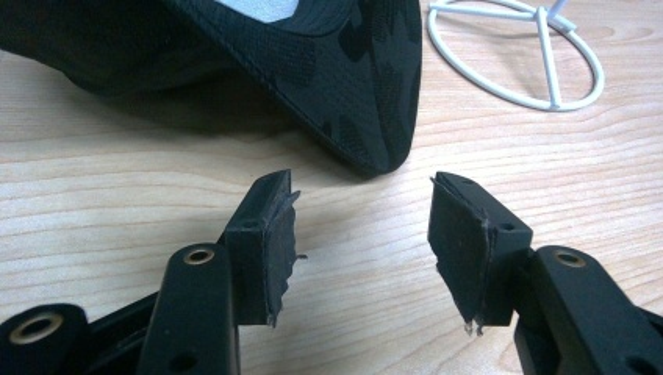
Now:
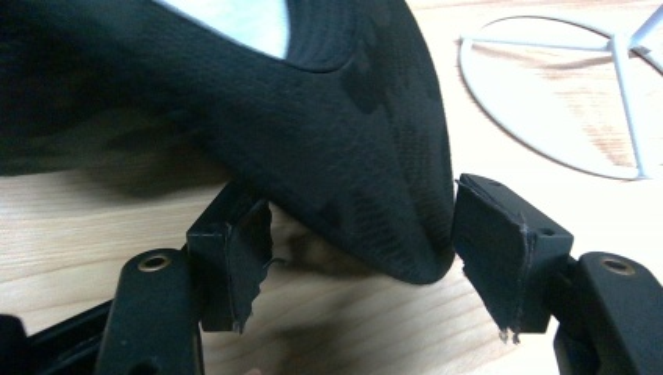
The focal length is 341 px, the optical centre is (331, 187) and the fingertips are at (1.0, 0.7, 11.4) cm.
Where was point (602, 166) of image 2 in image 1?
[527, 100]
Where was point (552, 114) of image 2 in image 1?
[494, 65]
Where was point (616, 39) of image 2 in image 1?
[538, 10]
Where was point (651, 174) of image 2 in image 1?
[560, 105]
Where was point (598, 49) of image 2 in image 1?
[526, 18]
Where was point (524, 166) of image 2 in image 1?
[471, 97]
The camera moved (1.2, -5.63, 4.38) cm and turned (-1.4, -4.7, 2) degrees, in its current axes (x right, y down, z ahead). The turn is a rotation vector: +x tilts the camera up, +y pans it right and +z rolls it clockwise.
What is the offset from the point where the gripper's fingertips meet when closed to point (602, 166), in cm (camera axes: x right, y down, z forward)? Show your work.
Match in image 1: (527, 100)
Lens distortion: small
Corrected for the turn = (527, 100) rotated by (1.4, 4.7, -2) degrees = (564, 78)
Disparity in y = 78 − 166 = -88 px
Pixels from centre = 78 − 187 = -109 px
Depth = (focal length × move down − pixels from centre × move ahead) / disparity = (341 × (-5.63) − (-109) × 4.38) / (-88) = (-1919.83 − (-477.42)) / (-88) = -1442.41 / (-88) = 16.4 cm
Right of the camera ≈ 13.2 cm
Down from the camera ≈ -1.0 cm
From the fingertips = (right, down, depth) − fingertips = (13.2, -1.0, 16.4) − (1.0, 0.7, 11.4) = (12.2, -1.7, 5.0) cm
Between the fingers? no
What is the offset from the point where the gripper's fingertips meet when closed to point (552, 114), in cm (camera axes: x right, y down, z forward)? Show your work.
Match in image 1: (494, 65)
Lens distortion: small
Corrected for the turn = (494, 65) rotated by (1.4, 4.7, -2) degrees = (527, 43)
Disparity in y = 43 − 114 = -71 px
Pixels from centre = 43 − 187 = -144 px
Depth = (focal length × move down − pixels from centre × move ahead) / disparity = (341 × (-5.63) − (-144) × 4.38) / (-71) = (-1919.83 − (-630.72)) / (-71) = -1289.11 / (-71) = 18.2 cm
Right of the camera = (x − centre x) × depth / focal length = (552 − 331) × 18.2 / 341 = 11.8 cm
Down from the camera = (y − centre y) × depth / focal length = (114 − 187) × 18.2 / 341 = -3.9 cm
From the fingertips = (right, down, depth) − fingertips = (11.8, -3.9, 18.2) − (1.0, 0.7, 11.4) = (10.8, -4.6, 6.8) cm
Between the fingers? no
